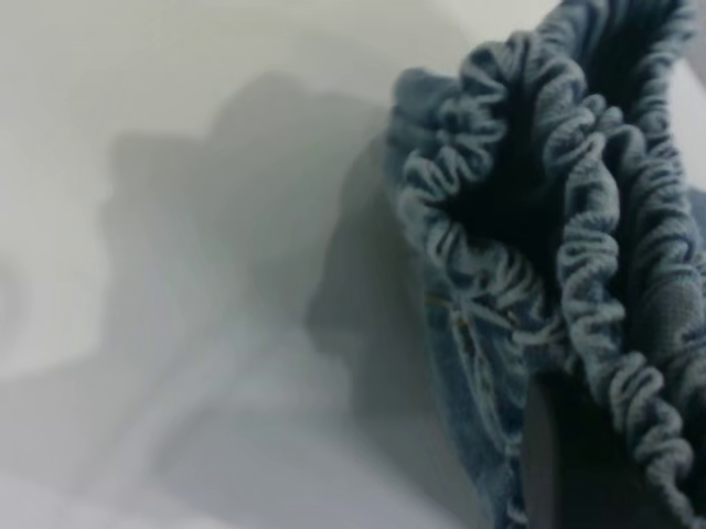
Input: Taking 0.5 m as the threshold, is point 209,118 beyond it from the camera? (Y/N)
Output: N.
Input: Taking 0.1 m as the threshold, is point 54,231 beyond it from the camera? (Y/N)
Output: Y.
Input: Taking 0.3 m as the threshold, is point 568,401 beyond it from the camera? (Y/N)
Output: N.
